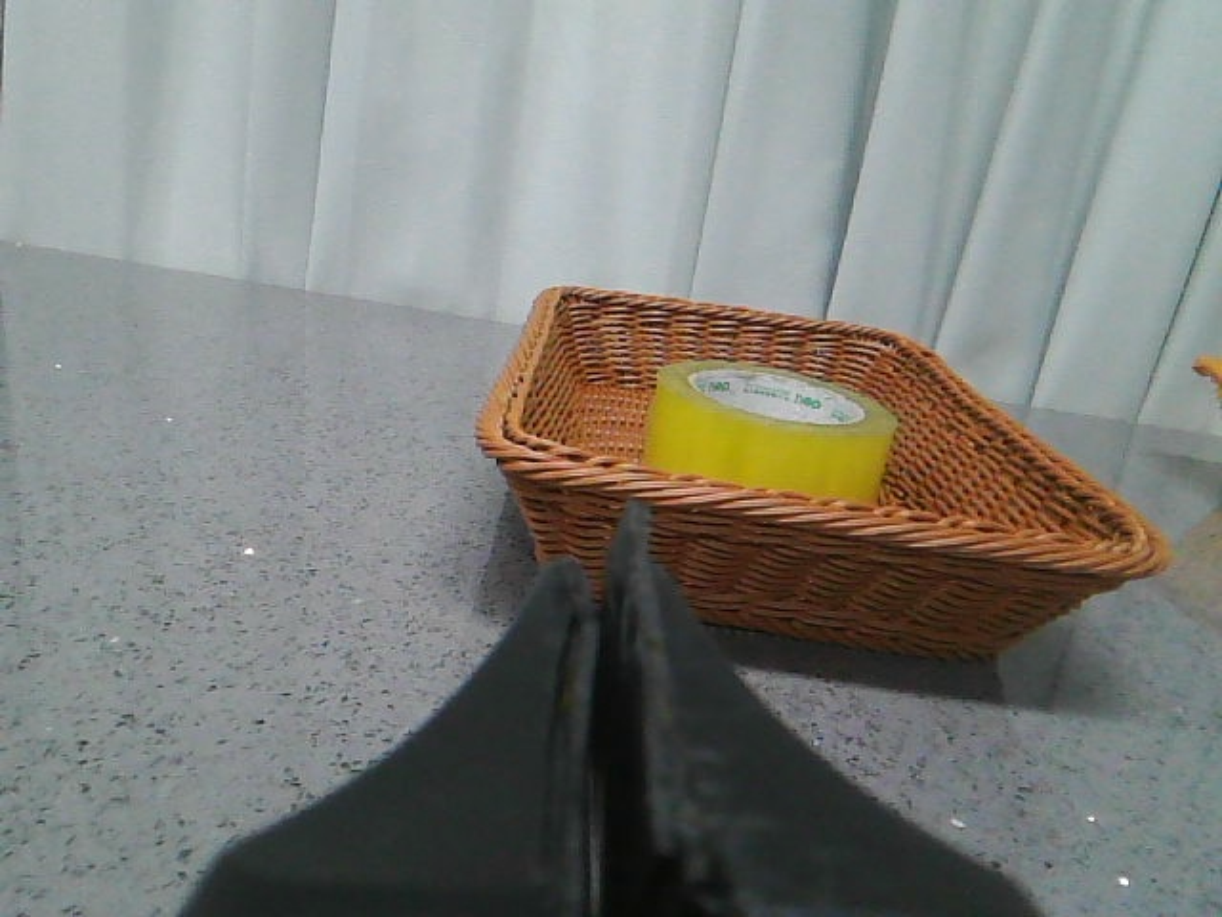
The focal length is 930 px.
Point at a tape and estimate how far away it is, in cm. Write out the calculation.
Location: (749, 425)
Endpoints: (652, 407), (888, 451)
Size in the image = √((888 - 652)² + (451 - 407)²) = 240 px
True size ≈ 10.5 cm
Distance = focal length · true size / size in the image = 930 · 10.5 / 240 = 40.7 cm
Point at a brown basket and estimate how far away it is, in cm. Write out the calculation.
Location: (990, 535)
Endpoints: (478, 422), (1161, 536)
Size in the image = √((1161 - 478)² + (536 - 422)²) = 692 px
True size ≈ 23.8 cm
Distance = focal length · true size / size in the image = 930 · 23.8 / 692 = 32.0 cm
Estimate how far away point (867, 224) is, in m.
0.751
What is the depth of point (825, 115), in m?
0.734
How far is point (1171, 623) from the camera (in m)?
0.416
